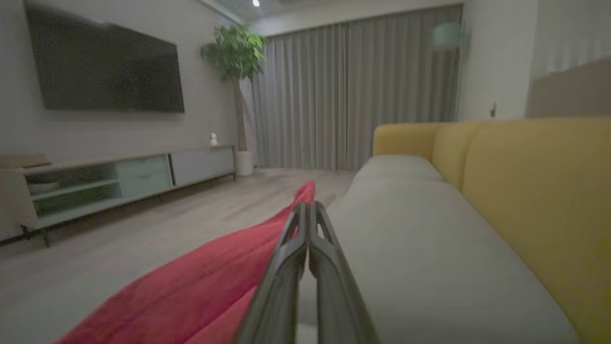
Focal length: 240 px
In three-dimensional space, how far apart are the television @ x=105, y=67 and the curtains @ x=353, y=96?
=> My estimate is 9.2 feet.
Determine whether the curtains @ x=353, y=96 or the television @ x=105, y=67 is closer to the camera.
=> The television is in front.
closest to cam between the point at x=266, y=189 and the point at x=410, y=309?
=> The nearer one is the point at x=410, y=309.
How far from the point at x=222, y=170 is the point at x=266, y=189?
=> About 2.2 feet.
What is the distance between the camera and the point at x=144, y=264?
=> That's 4.0 feet.
Which is at less depth: the point at x=115, y=232 or the point at x=129, y=107?
=> That would be the point at x=115, y=232.
Tell me if the point at x=222, y=170 is nearer to the camera than 4 feet. Yes or no?
=> No.
